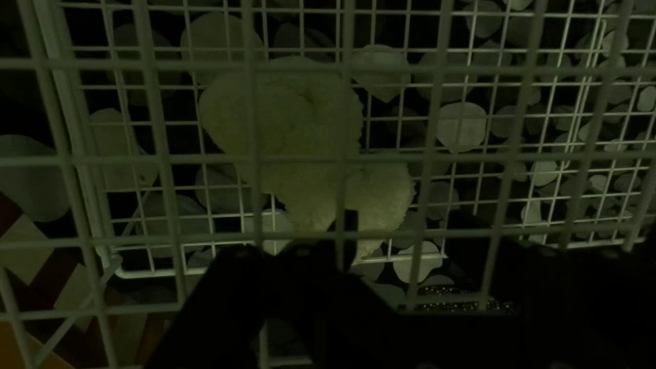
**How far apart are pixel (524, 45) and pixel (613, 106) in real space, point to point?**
205mm

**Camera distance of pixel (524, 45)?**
508mm

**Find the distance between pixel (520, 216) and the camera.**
642mm

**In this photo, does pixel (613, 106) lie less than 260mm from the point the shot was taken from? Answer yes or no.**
No

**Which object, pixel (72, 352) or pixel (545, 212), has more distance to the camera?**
Pixel (545, 212)

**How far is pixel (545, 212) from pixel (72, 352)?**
733mm

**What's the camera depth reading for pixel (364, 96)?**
486mm

